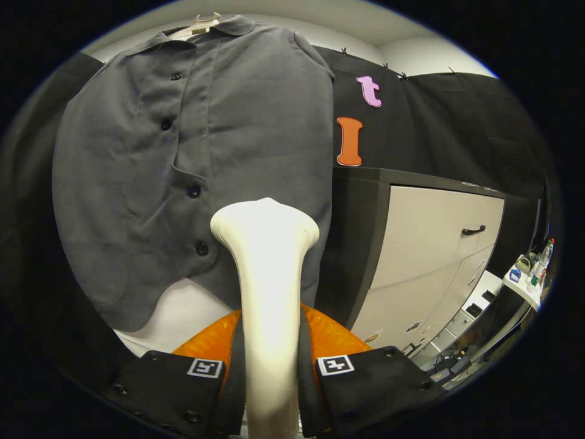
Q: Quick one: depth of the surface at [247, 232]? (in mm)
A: 138 mm.
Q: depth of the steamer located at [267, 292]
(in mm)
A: 112 mm.
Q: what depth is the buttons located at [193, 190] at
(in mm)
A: 202 mm.
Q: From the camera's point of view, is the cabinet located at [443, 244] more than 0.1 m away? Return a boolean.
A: True
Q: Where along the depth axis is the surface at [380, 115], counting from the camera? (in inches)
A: 40.5 in.
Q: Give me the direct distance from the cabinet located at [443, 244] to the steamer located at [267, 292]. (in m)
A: 0.345 m.
